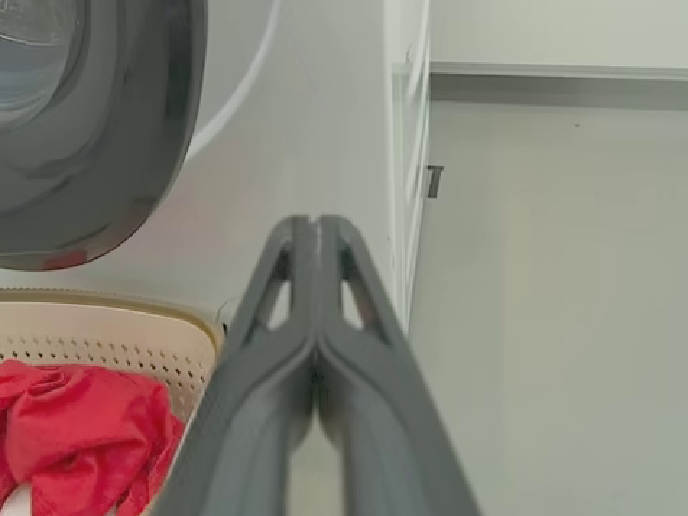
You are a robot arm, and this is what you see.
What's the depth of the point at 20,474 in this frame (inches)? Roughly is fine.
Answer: 21 inches
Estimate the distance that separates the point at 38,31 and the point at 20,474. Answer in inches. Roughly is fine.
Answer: 13 inches
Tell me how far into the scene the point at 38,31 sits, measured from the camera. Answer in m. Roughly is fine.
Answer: 0.51 metres
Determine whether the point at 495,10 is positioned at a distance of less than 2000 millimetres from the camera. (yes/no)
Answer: Yes
